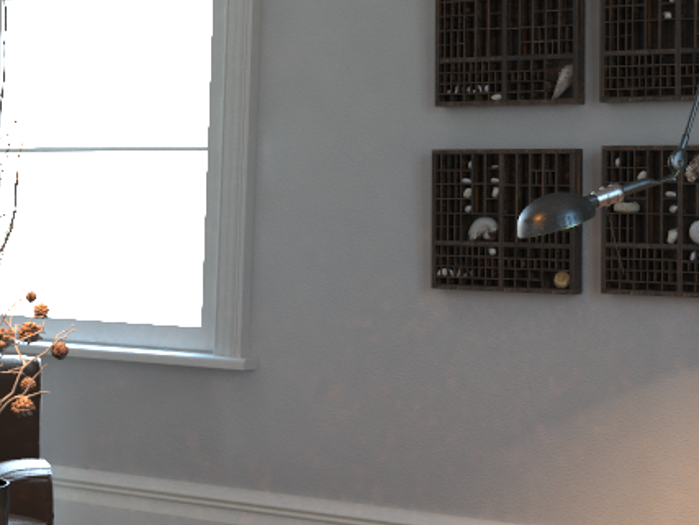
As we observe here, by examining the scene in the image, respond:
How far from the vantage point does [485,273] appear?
4.22 meters

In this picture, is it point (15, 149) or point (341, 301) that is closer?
point (341, 301)

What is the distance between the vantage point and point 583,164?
13.5 ft

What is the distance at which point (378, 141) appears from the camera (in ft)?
14.7

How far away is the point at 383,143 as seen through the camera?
4480 millimetres

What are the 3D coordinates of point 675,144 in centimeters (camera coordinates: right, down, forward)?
(90, -33, 395)

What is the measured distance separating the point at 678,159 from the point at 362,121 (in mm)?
1833

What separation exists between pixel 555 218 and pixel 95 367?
278 cm

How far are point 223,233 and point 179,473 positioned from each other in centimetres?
81

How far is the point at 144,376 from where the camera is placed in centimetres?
500

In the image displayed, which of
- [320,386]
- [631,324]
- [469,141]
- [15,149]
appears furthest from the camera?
[15,149]

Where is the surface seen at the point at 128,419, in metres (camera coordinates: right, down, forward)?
(-0.74, 0.53, 5.04)

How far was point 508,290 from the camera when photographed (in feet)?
13.7

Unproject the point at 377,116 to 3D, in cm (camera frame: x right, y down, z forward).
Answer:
(9, -45, 450)

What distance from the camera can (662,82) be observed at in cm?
392

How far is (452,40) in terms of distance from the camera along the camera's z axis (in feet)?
14.0

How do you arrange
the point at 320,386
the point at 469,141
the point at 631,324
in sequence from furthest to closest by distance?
the point at 320,386 > the point at 469,141 > the point at 631,324

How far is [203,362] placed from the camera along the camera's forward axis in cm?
478

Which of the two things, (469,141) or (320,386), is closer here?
(469,141)

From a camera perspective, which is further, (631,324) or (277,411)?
(277,411)

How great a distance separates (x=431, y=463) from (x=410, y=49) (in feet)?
4.12

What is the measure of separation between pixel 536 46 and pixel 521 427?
3.63ft

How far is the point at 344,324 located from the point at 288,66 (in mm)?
852
